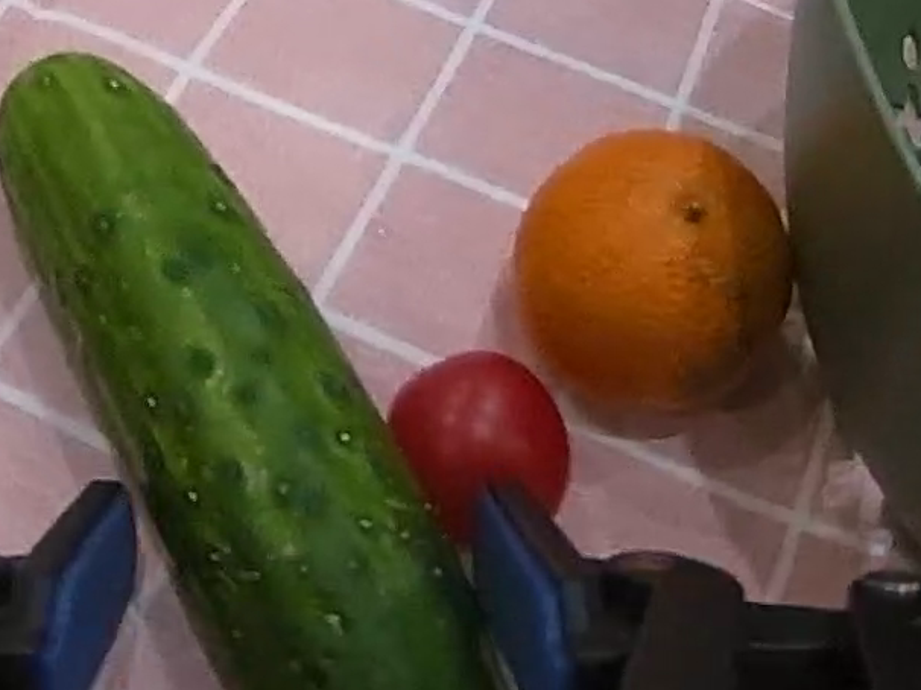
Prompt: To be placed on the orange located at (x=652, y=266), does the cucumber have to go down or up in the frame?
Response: up

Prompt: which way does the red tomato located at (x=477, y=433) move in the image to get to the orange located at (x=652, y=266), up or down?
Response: up

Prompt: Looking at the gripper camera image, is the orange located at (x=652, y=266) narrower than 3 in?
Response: yes

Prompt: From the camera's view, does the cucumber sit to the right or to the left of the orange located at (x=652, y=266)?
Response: left

